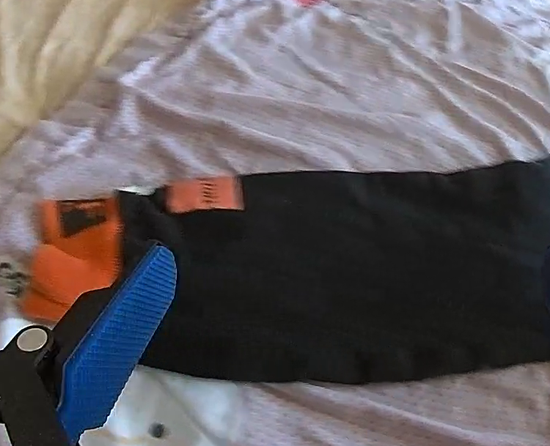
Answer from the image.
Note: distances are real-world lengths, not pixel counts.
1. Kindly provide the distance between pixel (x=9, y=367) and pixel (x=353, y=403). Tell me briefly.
It comes to 0.173 m.
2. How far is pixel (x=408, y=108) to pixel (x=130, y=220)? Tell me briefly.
Just about 0.222 m.
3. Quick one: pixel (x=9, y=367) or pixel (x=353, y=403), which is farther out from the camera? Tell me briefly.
Farther: pixel (x=353, y=403)
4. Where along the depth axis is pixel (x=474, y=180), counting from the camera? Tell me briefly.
Maybe 0.279 m.
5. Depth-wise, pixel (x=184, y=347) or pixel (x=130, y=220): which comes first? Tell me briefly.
Pixel (x=184, y=347) sits closer.
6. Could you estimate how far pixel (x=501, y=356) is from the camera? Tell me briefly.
Pixel (x=501, y=356) sits about 0.221 m away.
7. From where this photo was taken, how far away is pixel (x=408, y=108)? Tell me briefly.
Approximately 0.331 m.
